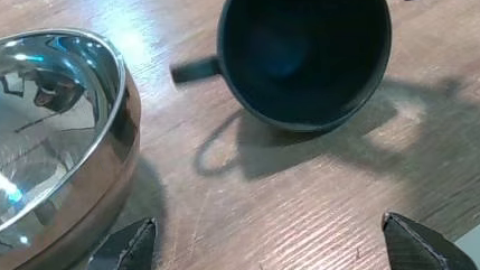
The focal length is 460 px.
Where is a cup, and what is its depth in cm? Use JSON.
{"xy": [306, 39], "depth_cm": 27.1}
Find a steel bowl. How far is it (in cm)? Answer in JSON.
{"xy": [0, 157], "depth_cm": 27.0}
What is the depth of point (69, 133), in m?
0.26
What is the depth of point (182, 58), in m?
0.36
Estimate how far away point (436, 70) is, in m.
0.29
